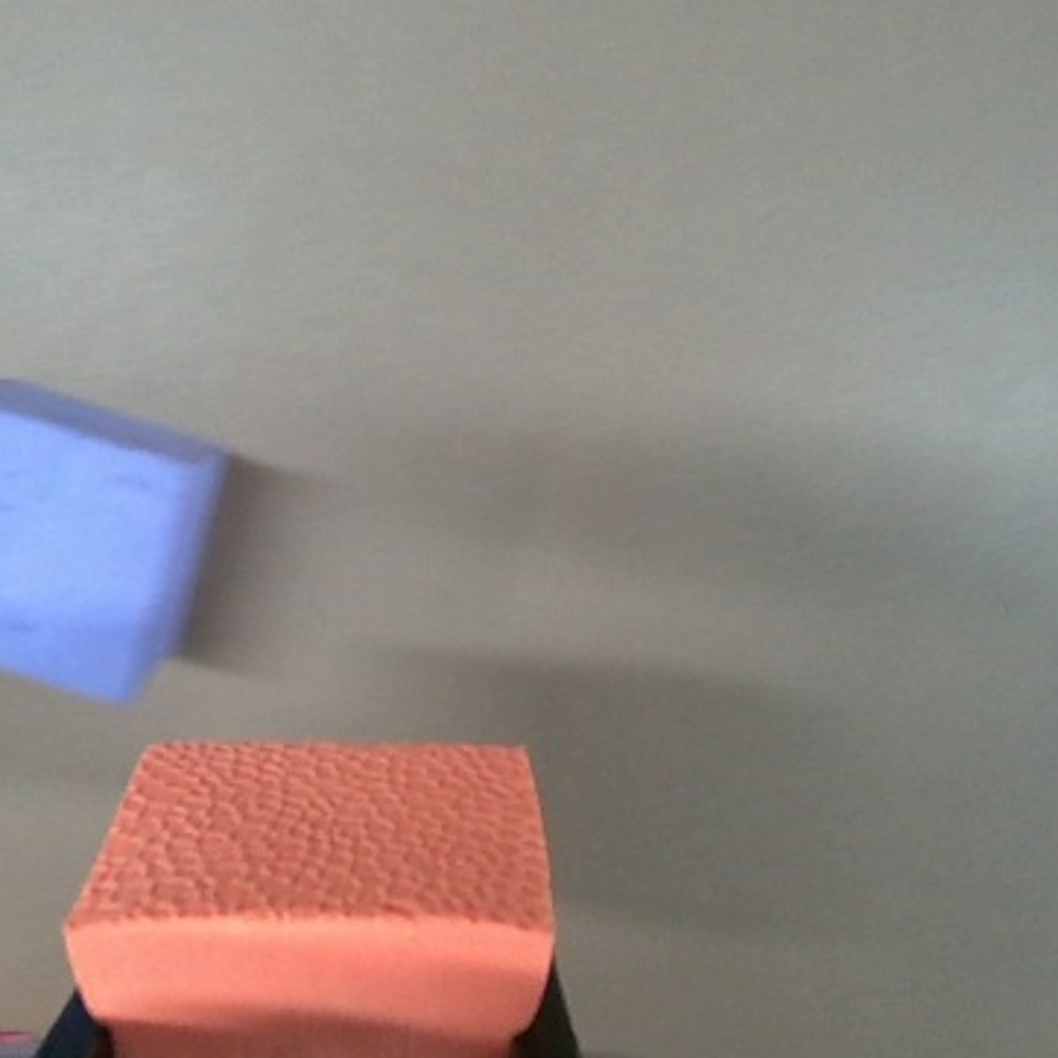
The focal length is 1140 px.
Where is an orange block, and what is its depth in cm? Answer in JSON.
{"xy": [308, 933], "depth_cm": 13.1}
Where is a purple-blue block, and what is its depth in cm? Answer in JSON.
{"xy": [54, 515], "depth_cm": 25.4}
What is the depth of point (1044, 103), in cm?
29.1
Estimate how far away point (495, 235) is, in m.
0.30
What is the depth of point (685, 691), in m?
0.33
